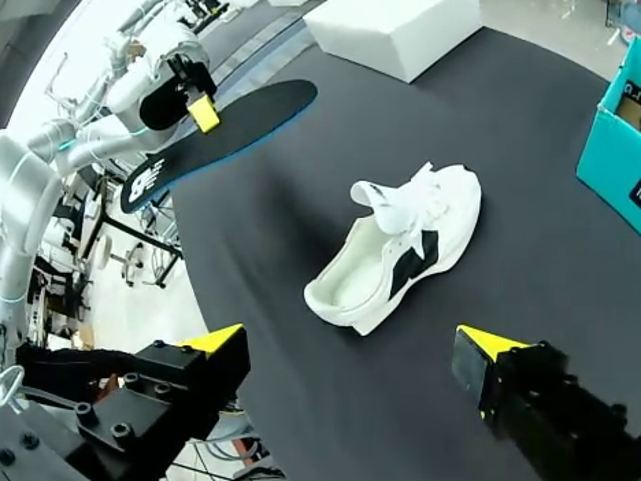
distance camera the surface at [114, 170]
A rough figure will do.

Approximately 70 inches.

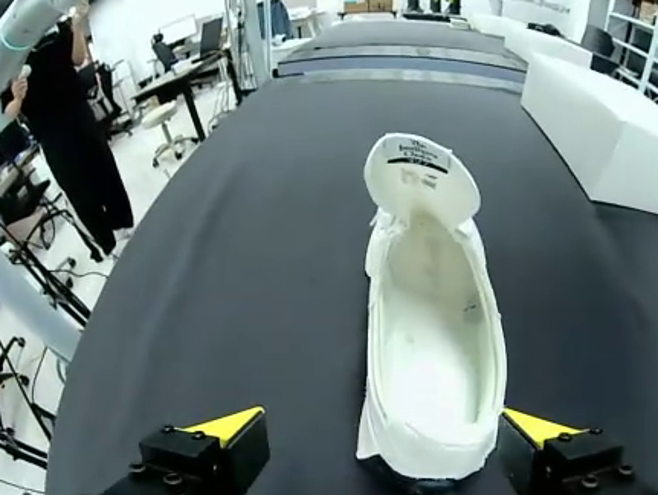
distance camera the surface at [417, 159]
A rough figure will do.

Approximately 7 inches.

